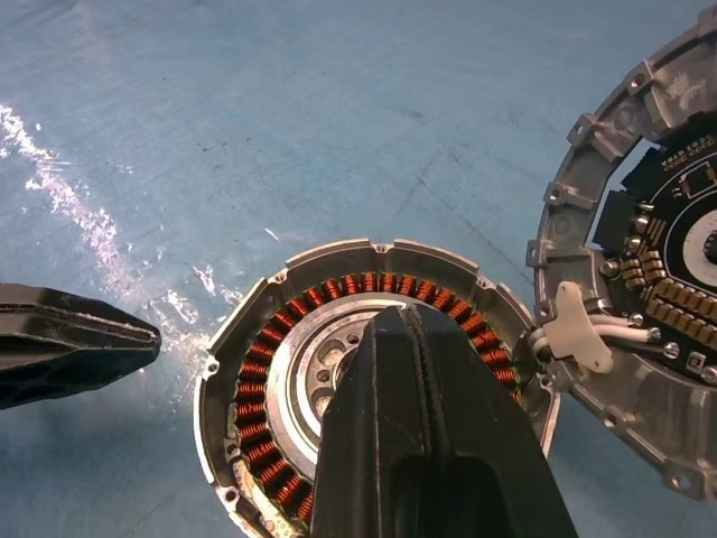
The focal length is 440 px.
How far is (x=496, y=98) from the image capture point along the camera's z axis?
27.5 centimetres

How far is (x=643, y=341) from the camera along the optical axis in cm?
9.9

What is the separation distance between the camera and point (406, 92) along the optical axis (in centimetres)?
27.5

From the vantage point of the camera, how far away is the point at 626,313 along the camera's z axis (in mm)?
106

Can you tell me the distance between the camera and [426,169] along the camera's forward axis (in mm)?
236

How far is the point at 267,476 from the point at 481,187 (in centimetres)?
17.2

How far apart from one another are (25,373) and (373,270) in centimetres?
10.0

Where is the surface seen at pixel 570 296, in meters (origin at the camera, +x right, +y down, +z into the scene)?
(0.056, 0.007, 0.113)

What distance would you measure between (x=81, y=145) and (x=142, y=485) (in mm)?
203

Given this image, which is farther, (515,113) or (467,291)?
(515,113)

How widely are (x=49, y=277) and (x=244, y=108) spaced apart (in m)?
0.145

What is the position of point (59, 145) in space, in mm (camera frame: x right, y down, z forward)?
(-172, -73, 255)

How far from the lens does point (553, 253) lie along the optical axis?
4.75 inches

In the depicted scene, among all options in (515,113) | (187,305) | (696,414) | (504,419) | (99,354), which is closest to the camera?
(504,419)

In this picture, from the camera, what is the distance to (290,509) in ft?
0.364

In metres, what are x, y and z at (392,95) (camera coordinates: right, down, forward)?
(0.024, -0.107, 0.272)

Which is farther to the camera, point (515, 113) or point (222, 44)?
point (222, 44)

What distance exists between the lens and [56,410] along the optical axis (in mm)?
157

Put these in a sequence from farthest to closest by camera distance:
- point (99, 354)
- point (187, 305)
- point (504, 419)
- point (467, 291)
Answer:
point (187, 305)
point (467, 291)
point (99, 354)
point (504, 419)

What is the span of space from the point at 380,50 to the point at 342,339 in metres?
0.244

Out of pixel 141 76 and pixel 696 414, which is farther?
pixel 141 76

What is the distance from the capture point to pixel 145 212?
0.715 feet

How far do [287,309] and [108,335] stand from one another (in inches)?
1.97
